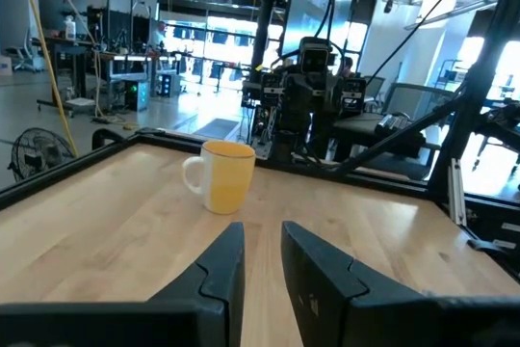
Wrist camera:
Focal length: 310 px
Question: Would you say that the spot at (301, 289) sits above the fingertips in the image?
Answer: no

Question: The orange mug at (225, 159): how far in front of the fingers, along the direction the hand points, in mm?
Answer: 344 mm

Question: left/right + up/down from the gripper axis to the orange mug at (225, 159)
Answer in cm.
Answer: 2.1 cm left, then 7.7 cm down

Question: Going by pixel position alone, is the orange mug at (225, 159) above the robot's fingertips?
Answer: yes

